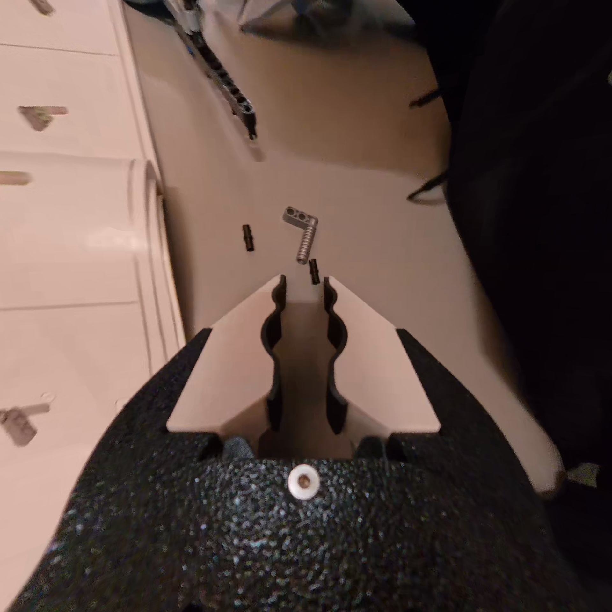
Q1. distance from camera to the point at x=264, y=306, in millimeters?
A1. 108

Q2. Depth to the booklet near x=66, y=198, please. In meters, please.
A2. 0.105

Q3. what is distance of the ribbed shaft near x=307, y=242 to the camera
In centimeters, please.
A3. 16.4

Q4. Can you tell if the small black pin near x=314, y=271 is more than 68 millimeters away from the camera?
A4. yes

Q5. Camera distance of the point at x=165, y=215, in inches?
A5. 5.8

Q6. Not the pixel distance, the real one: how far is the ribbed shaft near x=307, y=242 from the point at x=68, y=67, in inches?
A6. 6.7

